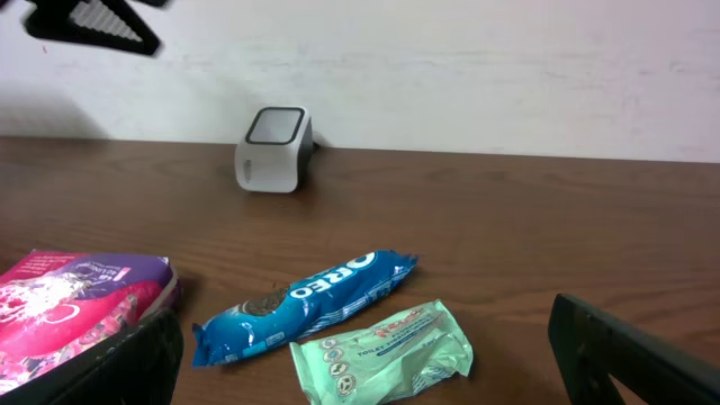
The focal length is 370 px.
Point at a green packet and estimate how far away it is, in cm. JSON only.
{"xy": [368, 366], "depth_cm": 23.5}
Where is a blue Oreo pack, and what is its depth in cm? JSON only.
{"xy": [263, 324], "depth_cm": 26.9}
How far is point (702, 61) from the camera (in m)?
0.474
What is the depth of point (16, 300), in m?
0.259
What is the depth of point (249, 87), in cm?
60.5
